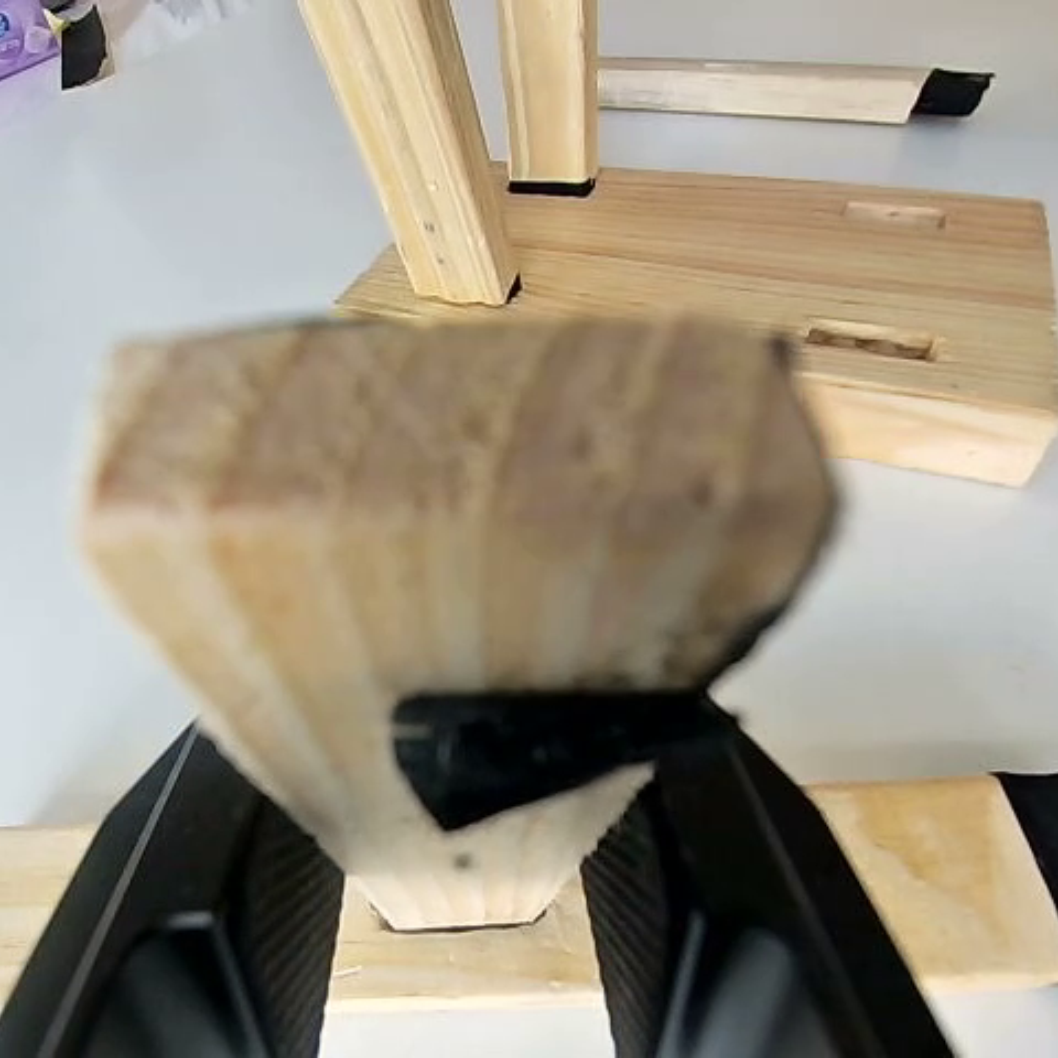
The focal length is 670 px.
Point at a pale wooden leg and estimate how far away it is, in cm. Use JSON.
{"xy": [393, 54], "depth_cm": 18.4}
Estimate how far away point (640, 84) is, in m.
0.379
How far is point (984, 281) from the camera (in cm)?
21.2
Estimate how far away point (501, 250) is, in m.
0.233
